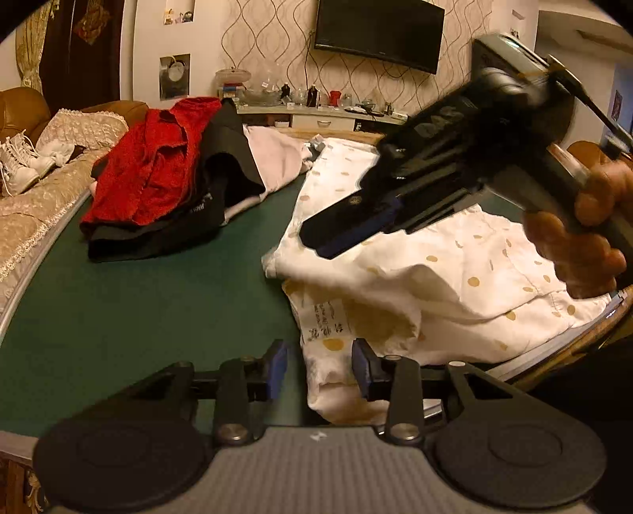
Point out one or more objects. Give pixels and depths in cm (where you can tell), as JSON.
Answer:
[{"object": "green table", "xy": [139, 308], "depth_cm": 19.9}, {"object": "red garment", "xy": [154, 165], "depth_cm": 27.5}, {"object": "TV", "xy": [379, 36], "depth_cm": 168.2}, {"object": "lace cover", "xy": [47, 190]}]

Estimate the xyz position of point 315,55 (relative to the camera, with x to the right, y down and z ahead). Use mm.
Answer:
(-37, -1652, 1805)

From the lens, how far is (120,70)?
4.709 feet

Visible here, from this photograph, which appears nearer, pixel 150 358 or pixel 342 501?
pixel 342 501

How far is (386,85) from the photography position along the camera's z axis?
2.054m

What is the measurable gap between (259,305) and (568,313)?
13.14 inches

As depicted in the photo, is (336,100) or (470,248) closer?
(470,248)

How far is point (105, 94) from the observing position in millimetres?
1499

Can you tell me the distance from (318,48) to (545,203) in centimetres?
226.8

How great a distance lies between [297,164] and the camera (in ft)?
1.378

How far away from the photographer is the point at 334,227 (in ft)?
0.529

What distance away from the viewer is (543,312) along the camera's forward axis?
0.239 metres

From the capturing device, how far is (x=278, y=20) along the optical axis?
1.559m

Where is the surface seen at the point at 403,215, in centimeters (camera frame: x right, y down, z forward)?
(4.4, -3.0, 15.1)

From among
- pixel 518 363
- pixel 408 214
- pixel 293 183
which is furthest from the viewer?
pixel 293 183

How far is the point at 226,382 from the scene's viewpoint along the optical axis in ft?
0.262

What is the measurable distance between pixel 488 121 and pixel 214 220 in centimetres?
24.7

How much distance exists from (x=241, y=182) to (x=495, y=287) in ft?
0.972
